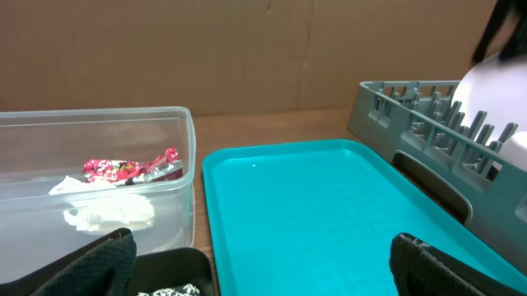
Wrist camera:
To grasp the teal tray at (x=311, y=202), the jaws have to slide right.
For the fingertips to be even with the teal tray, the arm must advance 9 inches.
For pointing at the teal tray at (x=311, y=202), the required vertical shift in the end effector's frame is down.
